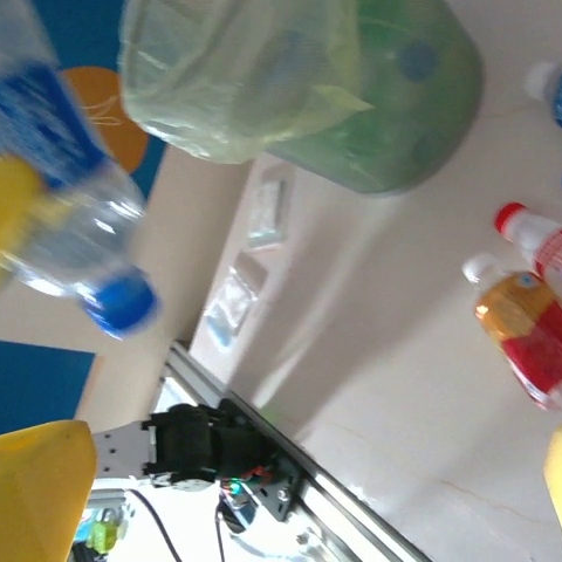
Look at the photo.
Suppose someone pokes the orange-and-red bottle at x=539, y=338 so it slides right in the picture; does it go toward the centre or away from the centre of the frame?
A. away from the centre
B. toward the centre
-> A
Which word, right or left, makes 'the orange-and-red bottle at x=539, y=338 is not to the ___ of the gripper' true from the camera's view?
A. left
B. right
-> A
